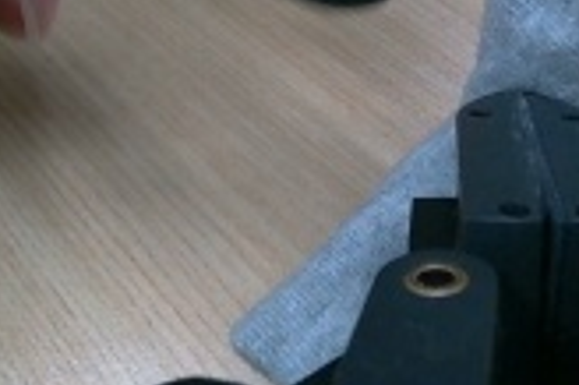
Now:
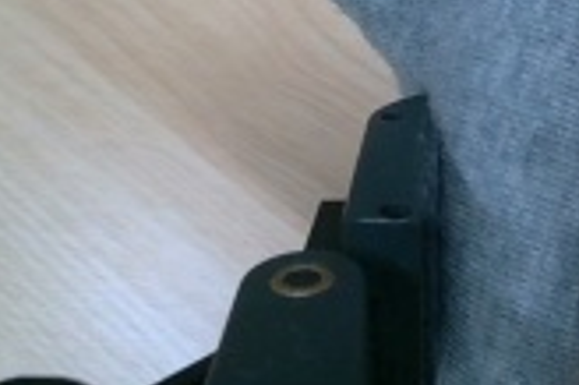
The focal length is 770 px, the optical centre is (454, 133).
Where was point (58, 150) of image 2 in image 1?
hidden
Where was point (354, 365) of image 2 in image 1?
on the gripper
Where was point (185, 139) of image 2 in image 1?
out of view
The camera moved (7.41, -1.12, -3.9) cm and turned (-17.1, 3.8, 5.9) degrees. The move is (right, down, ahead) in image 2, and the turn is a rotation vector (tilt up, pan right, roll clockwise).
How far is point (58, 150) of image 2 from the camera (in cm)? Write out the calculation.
Same point in image 1: hidden, so can't triangulate
Depth by eye ≈ 16.5 cm
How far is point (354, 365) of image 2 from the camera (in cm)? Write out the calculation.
Same point in image 1: it moves with the camera, so can't triangulate
Depth by eye ≈ 6.0 cm
